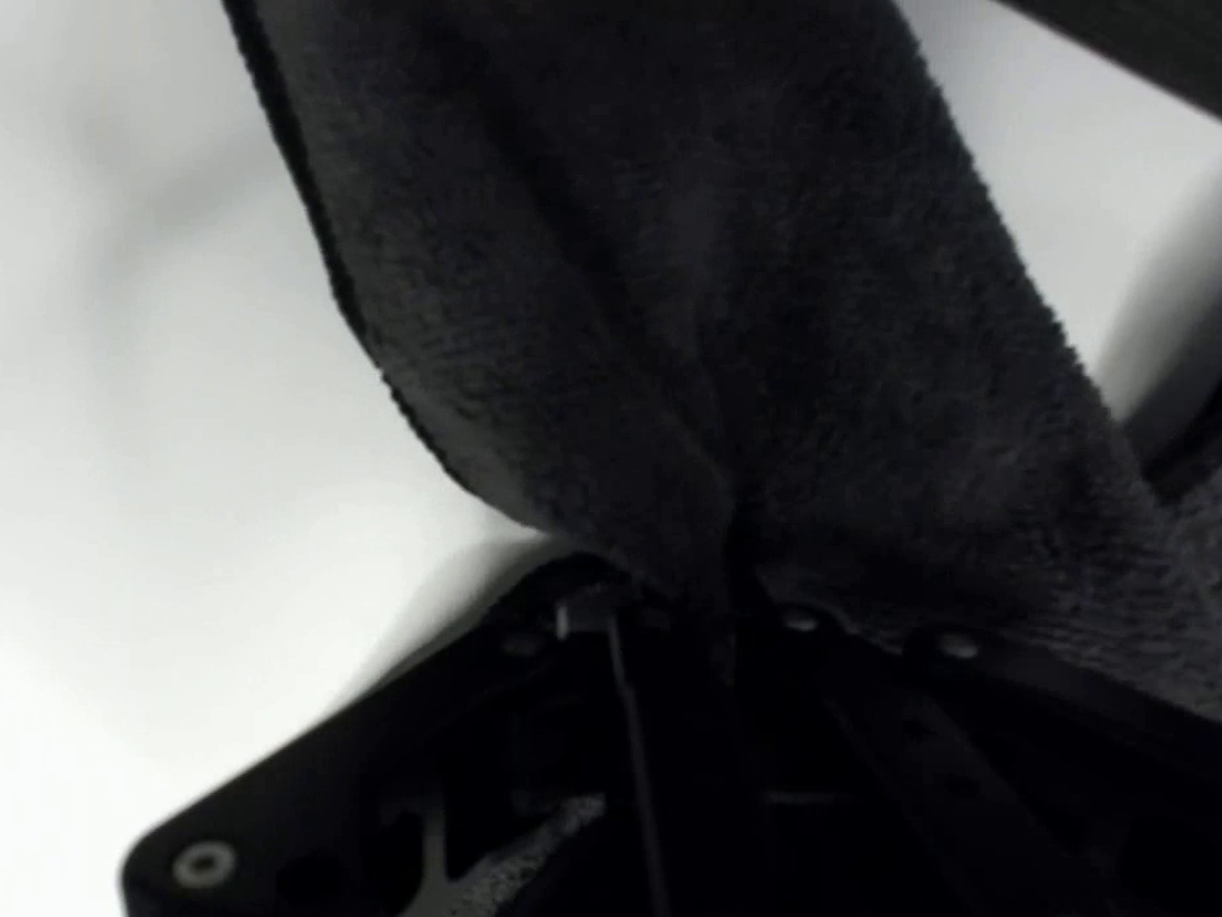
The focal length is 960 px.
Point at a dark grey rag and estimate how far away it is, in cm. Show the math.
Position in the image: (701, 321)
Edge pixels: (534, 524), (1006, 235)
Span in the image = sqrt((1006 - 534)^2 + (524 - 235)^2) = 553 px
Actual span ≈ 8.3 cm
Distance = focal length * actual span / span in the image = 960 * 8.3 / 553 = 14.4 cm
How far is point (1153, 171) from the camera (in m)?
0.160
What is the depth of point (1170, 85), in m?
0.157
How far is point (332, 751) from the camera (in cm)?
10.0
